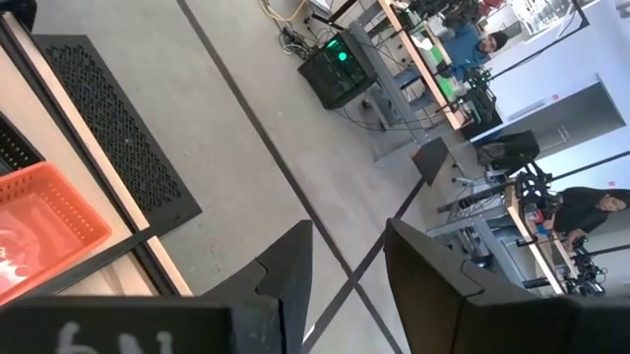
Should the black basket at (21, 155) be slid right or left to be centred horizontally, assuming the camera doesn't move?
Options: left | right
right
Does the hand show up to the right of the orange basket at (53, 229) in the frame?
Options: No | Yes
Yes
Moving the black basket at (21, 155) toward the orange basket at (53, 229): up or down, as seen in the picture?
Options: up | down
down
